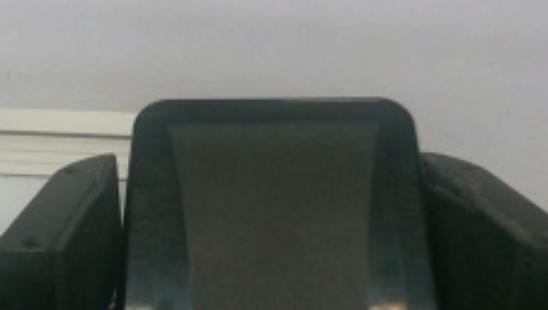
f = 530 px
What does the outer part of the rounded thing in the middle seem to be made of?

Smooth, dark plastic

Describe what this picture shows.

A dark object with rounded upper corners and a grayish-brown middle panel sits between two dark gripper fingers, in front of a pale surface with a light-colored rail at the left.

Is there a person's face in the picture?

No, there is no face in view.

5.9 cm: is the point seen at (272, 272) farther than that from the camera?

Yes

